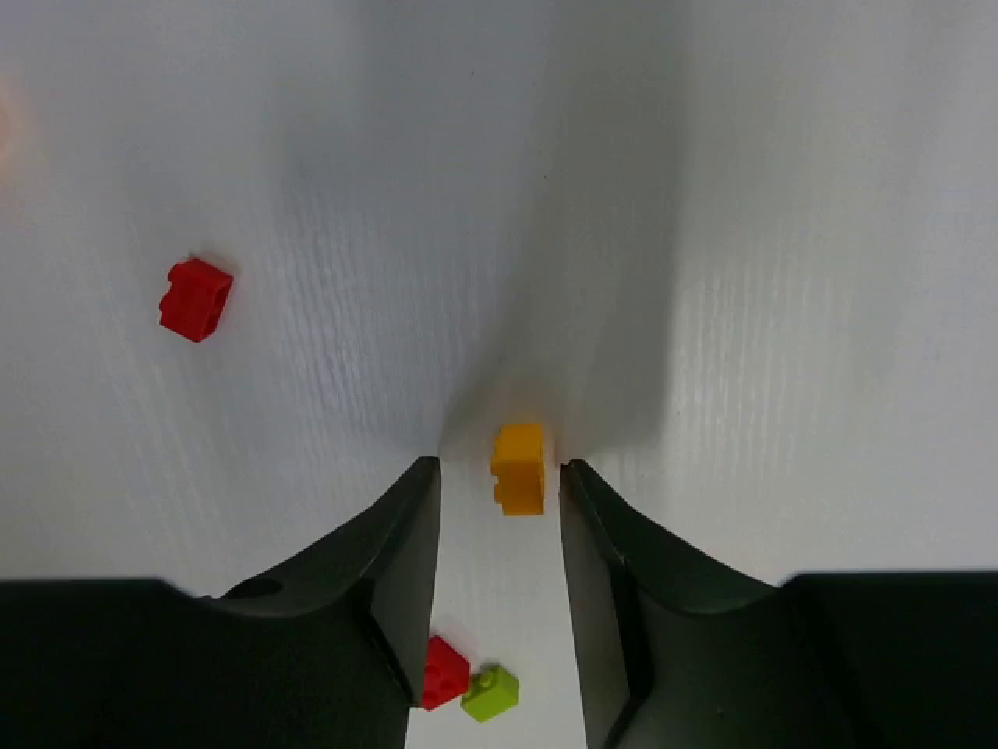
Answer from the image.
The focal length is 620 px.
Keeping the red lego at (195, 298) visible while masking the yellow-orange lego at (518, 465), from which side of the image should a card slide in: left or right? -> Right.
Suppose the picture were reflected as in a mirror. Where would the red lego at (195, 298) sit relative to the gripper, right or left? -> Right.
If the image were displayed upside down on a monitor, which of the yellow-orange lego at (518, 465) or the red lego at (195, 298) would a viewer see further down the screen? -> The red lego.
